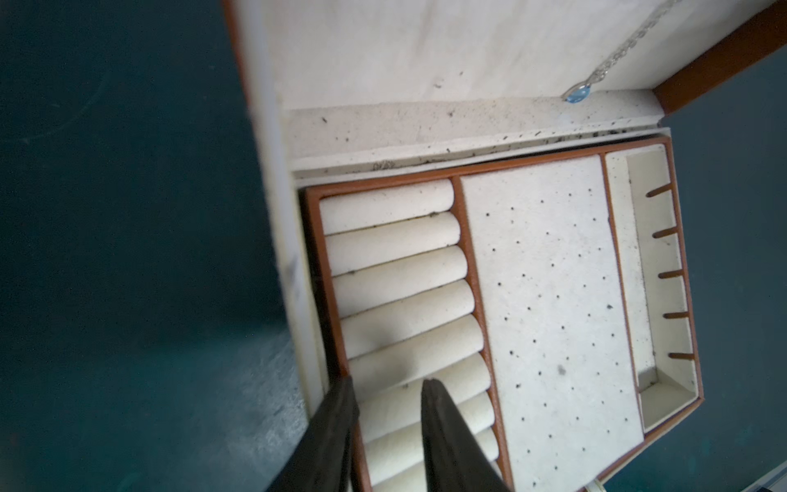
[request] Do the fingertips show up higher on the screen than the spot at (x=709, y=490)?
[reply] Yes
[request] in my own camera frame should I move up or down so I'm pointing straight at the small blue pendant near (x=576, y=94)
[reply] up
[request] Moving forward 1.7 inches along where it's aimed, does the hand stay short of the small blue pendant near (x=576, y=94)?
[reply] Yes
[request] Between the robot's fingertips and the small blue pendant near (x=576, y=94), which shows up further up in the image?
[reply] The small blue pendant near (x=576, y=94)
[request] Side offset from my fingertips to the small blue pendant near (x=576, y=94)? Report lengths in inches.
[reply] right: 3.5
